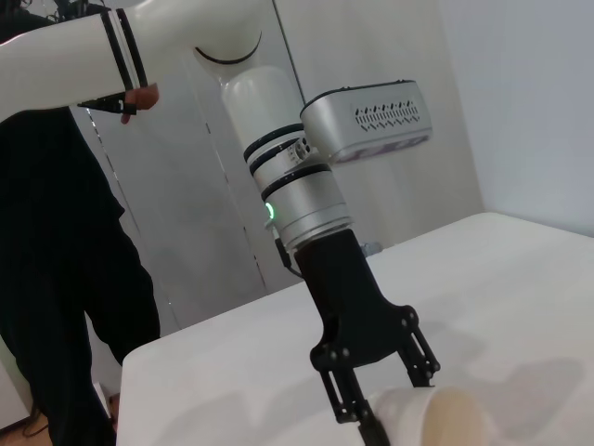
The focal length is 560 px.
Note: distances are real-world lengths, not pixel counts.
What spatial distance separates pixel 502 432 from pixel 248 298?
1822 millimetres

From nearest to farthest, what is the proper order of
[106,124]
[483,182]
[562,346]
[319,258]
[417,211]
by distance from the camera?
[319,258], [562,346], [483,182], [417,211], [106,124]

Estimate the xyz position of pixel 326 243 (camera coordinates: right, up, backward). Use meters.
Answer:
(0.016, -0.014, -0.392)

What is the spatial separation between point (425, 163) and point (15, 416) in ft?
5.848

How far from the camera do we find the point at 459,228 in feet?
2.884

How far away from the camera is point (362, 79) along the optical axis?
1510 mm

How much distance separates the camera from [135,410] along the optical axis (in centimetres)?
62.0

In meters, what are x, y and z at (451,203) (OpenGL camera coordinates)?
(0.341, 0.047, -1.296)

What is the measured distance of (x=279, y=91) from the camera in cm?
42.3

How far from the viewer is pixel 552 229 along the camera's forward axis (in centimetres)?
77.1

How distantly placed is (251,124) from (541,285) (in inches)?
15.77

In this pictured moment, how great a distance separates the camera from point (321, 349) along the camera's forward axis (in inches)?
14.68

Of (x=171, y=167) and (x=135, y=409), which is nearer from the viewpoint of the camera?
(x=135, y=409)

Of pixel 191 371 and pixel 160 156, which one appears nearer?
pixel 191 371

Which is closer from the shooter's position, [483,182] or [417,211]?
[483,182]

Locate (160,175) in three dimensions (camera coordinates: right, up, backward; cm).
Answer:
(-51.6, 17.8, -203.0)

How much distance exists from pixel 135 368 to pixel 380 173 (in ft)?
3.486

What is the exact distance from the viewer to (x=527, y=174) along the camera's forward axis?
2.573 ft

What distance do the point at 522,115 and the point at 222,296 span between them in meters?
1.614

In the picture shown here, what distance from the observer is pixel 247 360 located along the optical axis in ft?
2.151

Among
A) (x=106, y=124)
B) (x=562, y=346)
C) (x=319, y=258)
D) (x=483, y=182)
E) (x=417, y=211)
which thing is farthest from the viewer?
(x=106, y=124)

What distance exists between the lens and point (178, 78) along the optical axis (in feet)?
6.470

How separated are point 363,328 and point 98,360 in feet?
6.128
